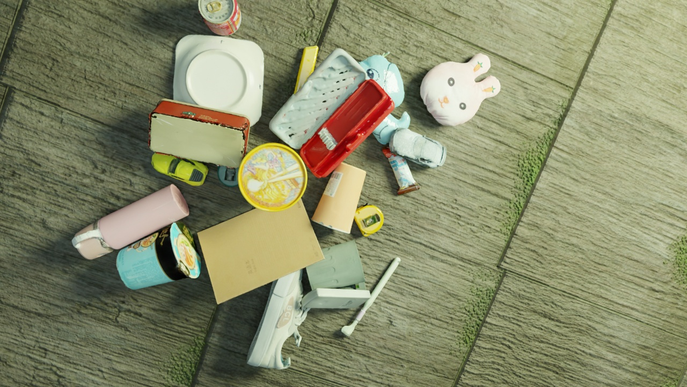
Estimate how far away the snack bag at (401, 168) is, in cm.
96.5
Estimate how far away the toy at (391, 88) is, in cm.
93.0
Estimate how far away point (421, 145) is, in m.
0.924
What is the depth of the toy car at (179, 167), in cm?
91.7
